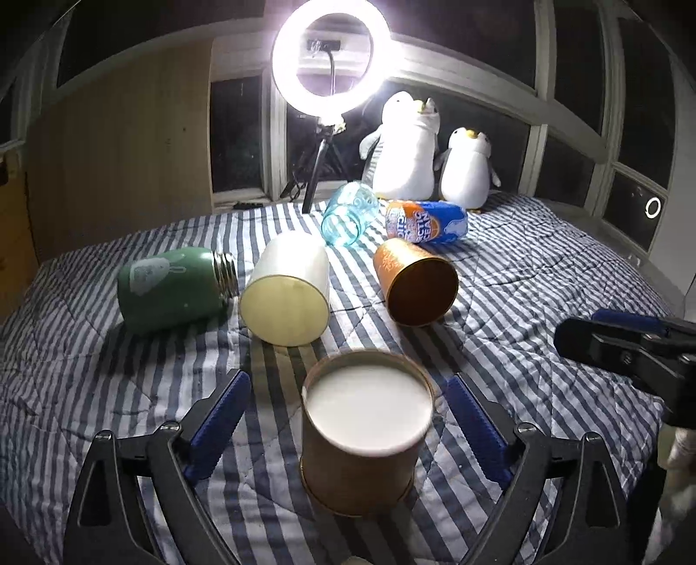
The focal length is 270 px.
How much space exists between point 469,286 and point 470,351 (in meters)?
0.119

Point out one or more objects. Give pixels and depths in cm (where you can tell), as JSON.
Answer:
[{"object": "orange paper cup", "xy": [417, 284], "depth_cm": 27.6}, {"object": "blue-orange can", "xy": [428, 222], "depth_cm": 38.1}, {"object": "cream cup", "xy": [289, 291], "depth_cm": 20.8}, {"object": "green bottle", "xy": [169, 287], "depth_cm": 21.2}, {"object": "clear blue glass", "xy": [348, 213]}, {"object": "bed", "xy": [543, 283], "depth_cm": 35.3}]

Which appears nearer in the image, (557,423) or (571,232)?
(557,423)

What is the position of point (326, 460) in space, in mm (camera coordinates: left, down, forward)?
(9, 70, 98)

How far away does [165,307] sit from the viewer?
21.4 cm

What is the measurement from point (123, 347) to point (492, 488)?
0.366 m

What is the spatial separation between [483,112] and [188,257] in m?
0.924

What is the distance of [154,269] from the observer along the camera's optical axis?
0.208 m

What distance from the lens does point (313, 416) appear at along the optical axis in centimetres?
9.8

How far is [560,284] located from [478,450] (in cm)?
42.6

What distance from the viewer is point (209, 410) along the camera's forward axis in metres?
0.079

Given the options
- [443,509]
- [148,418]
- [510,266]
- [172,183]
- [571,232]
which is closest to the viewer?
[443,509]

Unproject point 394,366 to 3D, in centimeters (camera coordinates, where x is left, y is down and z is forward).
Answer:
(-2.1, 3.2, 11.8)

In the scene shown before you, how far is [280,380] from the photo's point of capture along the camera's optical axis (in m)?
0.208

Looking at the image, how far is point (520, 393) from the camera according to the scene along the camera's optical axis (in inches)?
7.91

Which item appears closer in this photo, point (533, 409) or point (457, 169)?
point (533, 409)

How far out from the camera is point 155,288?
0.673ft

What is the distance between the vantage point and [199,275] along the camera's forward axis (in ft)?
0.749
